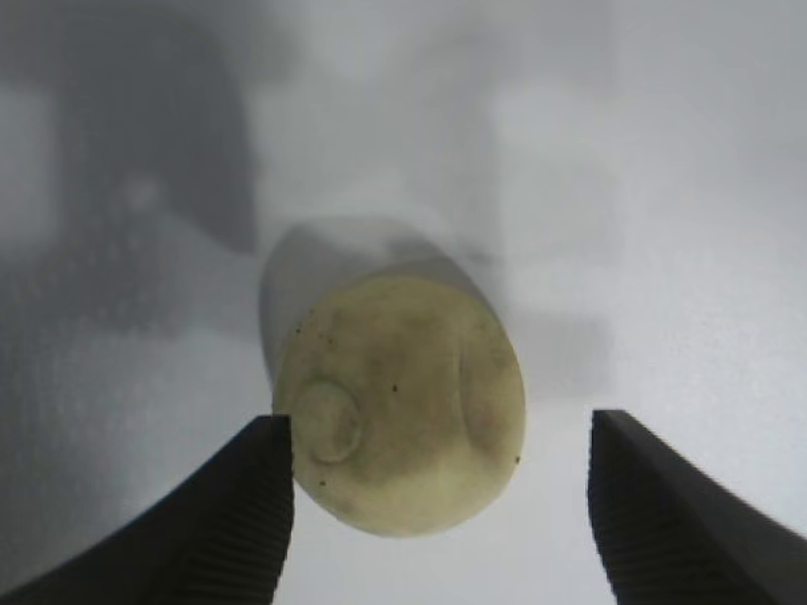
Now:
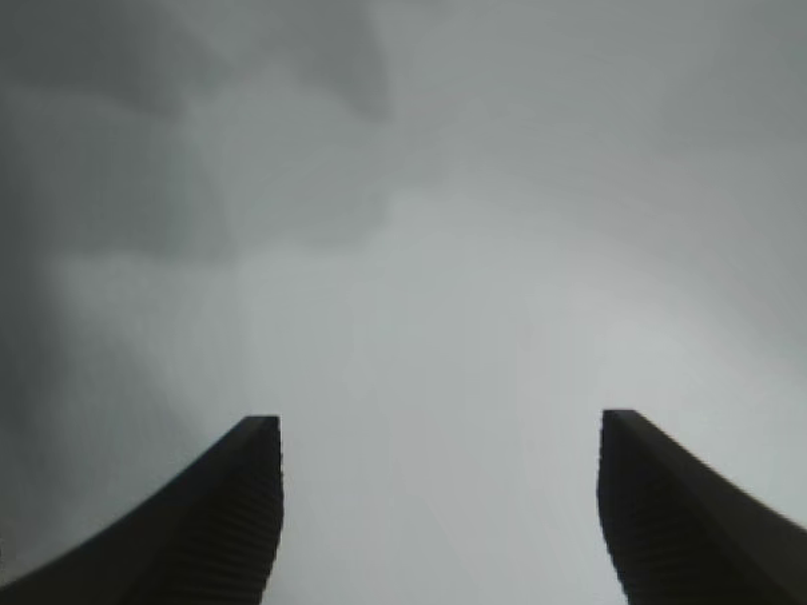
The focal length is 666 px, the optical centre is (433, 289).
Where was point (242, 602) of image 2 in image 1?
on the gripper
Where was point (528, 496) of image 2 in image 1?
[516, 580]
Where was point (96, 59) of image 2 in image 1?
out of view
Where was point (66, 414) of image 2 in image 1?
out of view
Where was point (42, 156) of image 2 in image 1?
out of view
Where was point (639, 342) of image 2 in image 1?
[674, 328]
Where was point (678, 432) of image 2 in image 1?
[744, 474]
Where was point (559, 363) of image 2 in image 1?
[552, 365]
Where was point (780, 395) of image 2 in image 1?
out of view
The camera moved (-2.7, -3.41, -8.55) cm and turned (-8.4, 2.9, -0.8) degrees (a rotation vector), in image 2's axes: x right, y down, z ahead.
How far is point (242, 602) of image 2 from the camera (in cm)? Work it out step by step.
Match in image 1: it moves with the camera, so can't triangulate
Estimated depth: about 9.7 cm
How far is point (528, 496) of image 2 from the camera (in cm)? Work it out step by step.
Match in image 1: (516, 580)
Lens distortion: small
Without the rotation = (516, 580) rotated by (8.4, -2.9, 0.8) degrees = (475, 470)
Parallax in x = 475 - 528 = -53 px
Pixels from centre = 475 - 433 = 42 px
Depth = (focal length * move right - pixels from centre * move ahead) / parallax = (666 * (-2.7) - 42 * (-8.55)) / (-53) = (-1798.2 - (-359.1)) / (-53) = -1439.1 / (-53) = 27.2 cm
